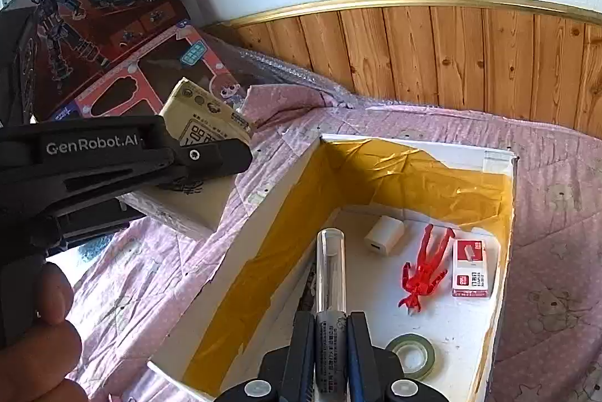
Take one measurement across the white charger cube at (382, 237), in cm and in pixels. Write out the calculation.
Actual size ≈ 4.7 cm
Endpoints: (373, 251), (396, 219)
Size in pixels = √((396 - 373)² + (251 - 219)²) = 39 px
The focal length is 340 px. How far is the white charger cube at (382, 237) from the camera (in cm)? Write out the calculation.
Depth = focal length · actual size / size in pixels = 340 · 4.7 / 39 = 41.0 cm
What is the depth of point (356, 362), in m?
0.096
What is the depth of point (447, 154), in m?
0.332
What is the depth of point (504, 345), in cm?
28.8
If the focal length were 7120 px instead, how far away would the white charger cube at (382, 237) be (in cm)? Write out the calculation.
Depth = focal length · actual size / size in pixels = 7120 · 4.7 / 39 = 858.1 cm
